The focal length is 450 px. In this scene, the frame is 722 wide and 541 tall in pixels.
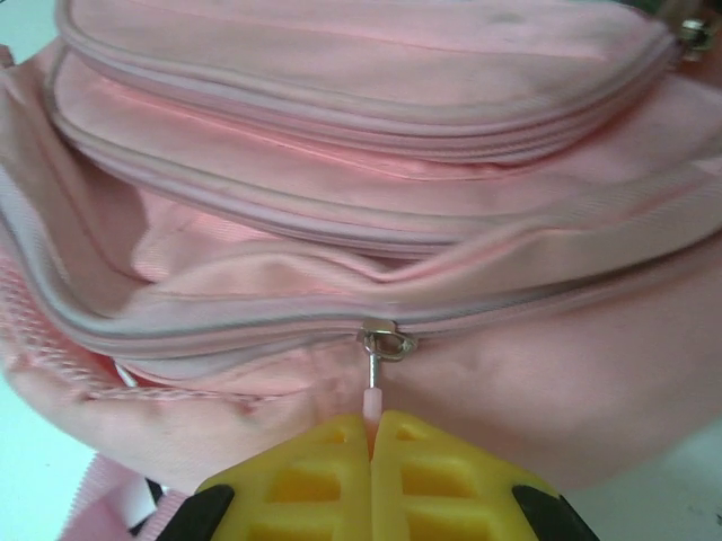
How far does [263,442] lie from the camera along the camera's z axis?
102 mm

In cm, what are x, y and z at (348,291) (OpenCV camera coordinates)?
(-0.3, 0.4, 10.9)

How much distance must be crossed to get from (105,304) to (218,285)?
33 millimetres

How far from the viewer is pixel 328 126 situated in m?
0.129

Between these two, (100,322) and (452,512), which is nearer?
(452,512)

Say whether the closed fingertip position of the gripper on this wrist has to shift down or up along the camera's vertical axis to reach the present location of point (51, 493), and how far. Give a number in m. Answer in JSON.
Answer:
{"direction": "down", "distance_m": 0.042}

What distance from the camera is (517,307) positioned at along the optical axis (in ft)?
0.363

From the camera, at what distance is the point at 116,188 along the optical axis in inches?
6.07

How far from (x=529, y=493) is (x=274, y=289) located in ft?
0.253

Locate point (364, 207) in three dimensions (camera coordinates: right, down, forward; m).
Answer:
(0.001, -0.018, 0.121)

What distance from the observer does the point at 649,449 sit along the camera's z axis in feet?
0.390

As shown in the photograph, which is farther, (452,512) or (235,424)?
(235,424)

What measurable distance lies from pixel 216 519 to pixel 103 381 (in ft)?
0.258

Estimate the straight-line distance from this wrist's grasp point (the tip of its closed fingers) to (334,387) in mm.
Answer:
19

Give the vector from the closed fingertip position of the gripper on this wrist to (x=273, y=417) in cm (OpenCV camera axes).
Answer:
(-2.3, -0.1, 1.2)

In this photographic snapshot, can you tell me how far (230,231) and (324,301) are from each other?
46mm

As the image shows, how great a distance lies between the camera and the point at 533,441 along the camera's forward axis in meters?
0.113

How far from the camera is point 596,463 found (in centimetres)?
11.8

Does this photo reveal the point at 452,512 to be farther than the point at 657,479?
No

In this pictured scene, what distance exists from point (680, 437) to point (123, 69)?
0.671 ft

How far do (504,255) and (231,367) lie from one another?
0.238 ft

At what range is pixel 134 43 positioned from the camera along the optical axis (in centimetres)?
15.6

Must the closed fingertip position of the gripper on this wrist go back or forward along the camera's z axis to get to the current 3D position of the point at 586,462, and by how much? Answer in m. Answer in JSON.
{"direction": "forward", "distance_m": 0.024}

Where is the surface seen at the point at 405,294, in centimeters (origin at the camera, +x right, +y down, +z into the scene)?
(1.1, 0.5, 10.6)

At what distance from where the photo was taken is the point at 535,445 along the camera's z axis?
4.46 inches
